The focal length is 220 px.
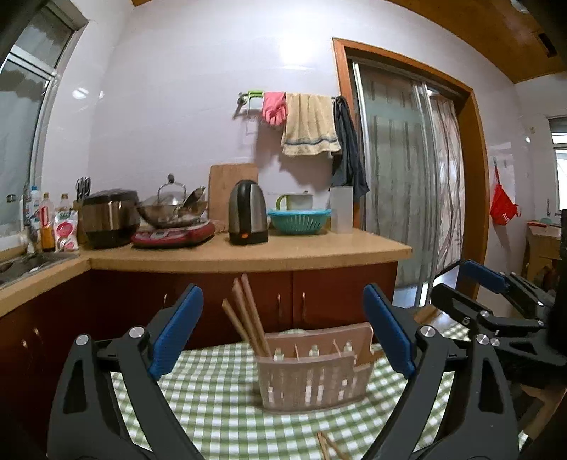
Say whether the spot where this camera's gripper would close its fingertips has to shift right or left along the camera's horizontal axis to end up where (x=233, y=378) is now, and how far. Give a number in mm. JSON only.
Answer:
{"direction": "left", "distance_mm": 100}

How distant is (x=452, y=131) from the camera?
4.854ft

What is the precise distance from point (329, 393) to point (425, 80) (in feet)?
7.058

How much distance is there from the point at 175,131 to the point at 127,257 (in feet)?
2.649

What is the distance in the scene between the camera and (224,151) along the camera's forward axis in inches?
43.34

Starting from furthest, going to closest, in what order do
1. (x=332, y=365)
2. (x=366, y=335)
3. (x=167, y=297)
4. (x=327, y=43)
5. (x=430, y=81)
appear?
(x=430, y=81), (x=327, y=43), (x=167, y=297), (x=366, y=335), (x=332, y=365)

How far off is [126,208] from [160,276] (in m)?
0.404

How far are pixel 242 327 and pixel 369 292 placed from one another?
0.185 metres

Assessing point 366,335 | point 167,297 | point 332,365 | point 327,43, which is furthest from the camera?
point 327,43

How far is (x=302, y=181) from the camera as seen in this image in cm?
116.0

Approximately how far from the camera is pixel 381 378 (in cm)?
32.9

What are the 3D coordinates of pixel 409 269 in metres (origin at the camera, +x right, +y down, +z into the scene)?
(1.029, 0.339, 1.547)

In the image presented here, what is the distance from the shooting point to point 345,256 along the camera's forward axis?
615 millimetres

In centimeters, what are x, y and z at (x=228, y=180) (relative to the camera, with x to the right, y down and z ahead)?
(-28.1, -24.6, 108.6)

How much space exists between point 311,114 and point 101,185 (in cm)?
135.9

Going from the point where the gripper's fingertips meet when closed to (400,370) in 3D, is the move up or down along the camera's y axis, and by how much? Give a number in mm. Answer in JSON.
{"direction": "down", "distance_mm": 21}

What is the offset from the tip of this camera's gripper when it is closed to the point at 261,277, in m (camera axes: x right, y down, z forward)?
(-0.062, 0.106, 0.486)

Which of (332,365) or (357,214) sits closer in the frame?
(332,365)

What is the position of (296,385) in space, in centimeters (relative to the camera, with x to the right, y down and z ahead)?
(1.9, 22.6, 25.4)

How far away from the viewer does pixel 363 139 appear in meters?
1.252

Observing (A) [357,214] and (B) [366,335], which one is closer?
(B) [366,335]

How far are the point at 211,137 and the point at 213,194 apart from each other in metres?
0.326

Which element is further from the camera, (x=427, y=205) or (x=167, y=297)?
(x=427, y=205)

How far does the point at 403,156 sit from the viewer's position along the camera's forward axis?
146.5cm

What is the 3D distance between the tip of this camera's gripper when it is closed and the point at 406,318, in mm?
75

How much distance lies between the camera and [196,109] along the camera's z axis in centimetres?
105.0

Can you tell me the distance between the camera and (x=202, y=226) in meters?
0.844
